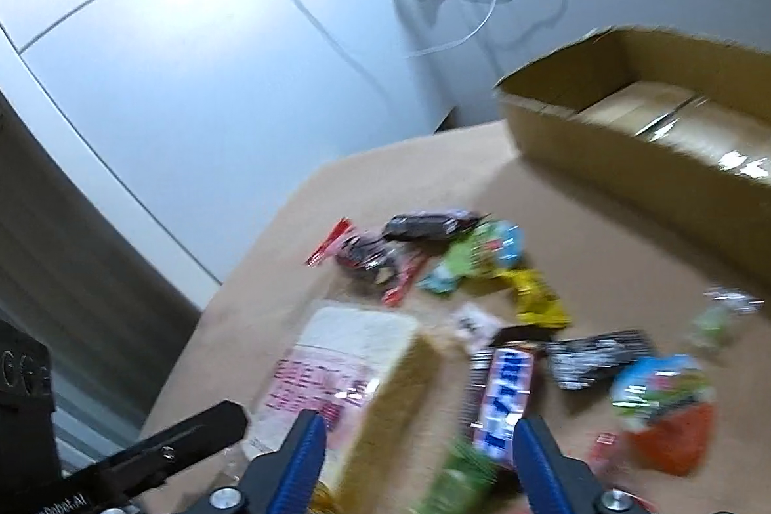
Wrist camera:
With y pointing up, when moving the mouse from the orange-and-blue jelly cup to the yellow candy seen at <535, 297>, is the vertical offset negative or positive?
Positive
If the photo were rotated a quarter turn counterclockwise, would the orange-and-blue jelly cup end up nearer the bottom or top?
Top
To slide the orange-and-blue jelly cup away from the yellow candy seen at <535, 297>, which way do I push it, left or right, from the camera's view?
Right
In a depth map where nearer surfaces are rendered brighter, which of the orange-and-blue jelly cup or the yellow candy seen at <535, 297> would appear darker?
The yellow candy
